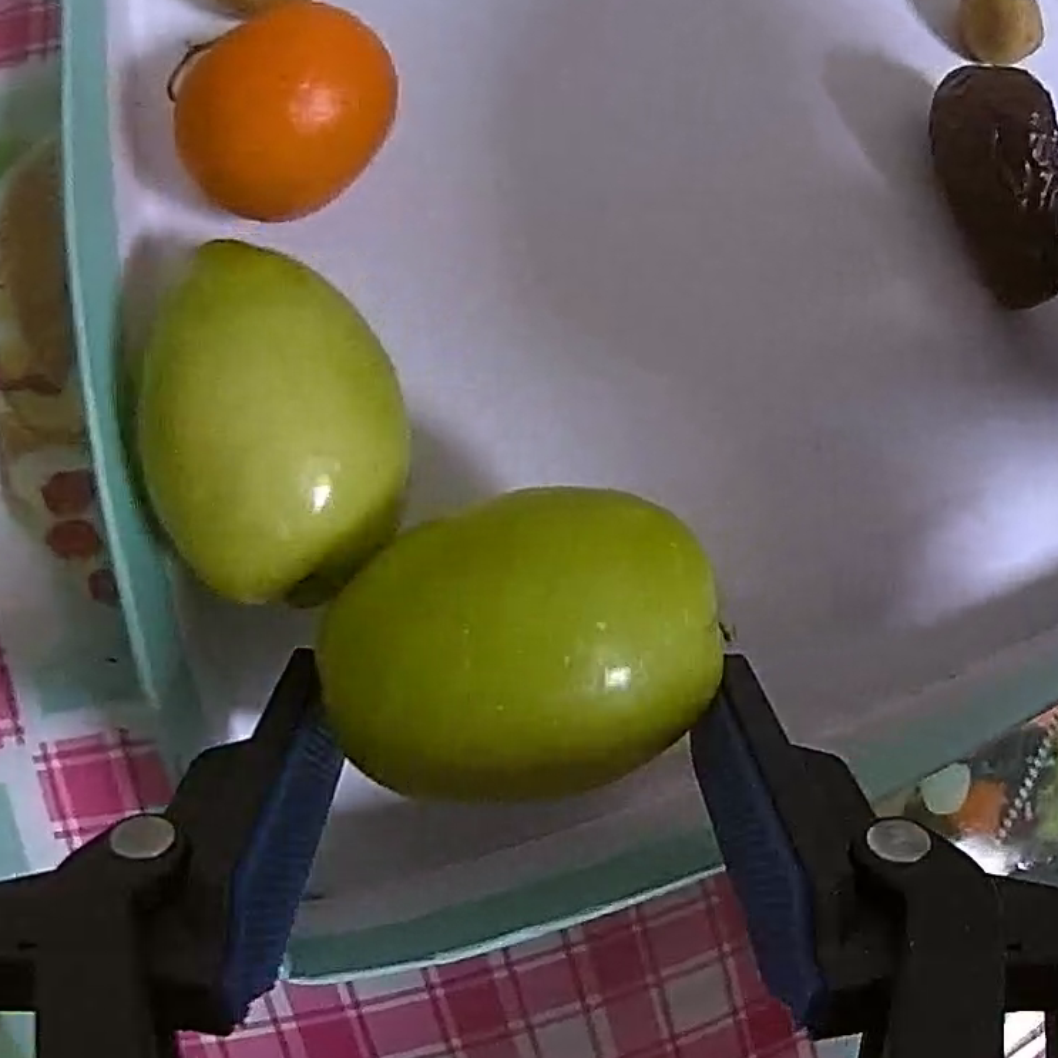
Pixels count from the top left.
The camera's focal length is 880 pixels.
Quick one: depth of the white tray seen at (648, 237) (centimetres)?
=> 15.8 centimetres
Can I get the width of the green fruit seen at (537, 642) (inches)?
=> 1.9 inches
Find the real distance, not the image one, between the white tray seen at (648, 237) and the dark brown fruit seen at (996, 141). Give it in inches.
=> 3.2 inches
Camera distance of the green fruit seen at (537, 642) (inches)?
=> 3.6 inches
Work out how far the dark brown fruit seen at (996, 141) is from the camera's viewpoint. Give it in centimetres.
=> 15.7 centimetres
